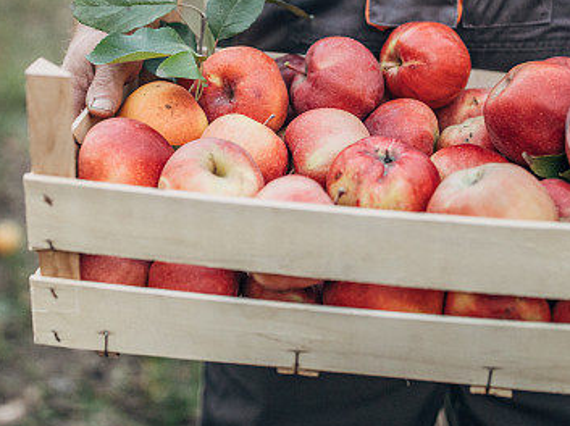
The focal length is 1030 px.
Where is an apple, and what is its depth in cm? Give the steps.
Location: (493, 194)
Edge pixels: (435, 191), (551, 199)
Size in the image = sqrt((551 - 435)^2 + (199 - 191)^2) = 116 px
True size: about 7.5 cm
Depth = focal length * true size / size in the image = 1030 * 7.5 / 116 = 66.6 cm
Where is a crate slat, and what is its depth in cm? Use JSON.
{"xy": [425, 246], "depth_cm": 63.4}
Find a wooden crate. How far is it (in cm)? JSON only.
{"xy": [431, 262], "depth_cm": 63.5}
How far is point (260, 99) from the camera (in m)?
0.79
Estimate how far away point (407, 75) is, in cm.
80.3
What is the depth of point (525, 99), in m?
0.71
